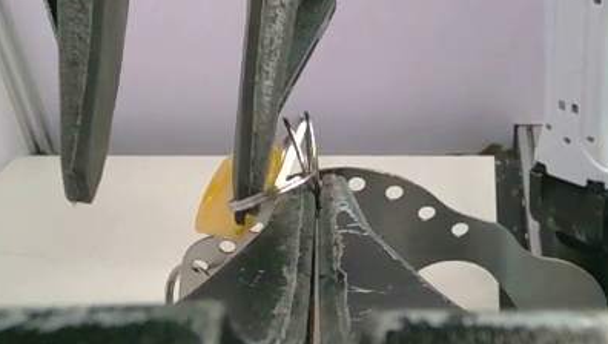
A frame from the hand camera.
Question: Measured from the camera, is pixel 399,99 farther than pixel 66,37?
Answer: yes

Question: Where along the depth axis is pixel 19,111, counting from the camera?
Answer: 102.3 cm

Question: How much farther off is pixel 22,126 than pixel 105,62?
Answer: 91.6 cm

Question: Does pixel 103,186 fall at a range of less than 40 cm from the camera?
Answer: no

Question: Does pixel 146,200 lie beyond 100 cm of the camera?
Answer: no

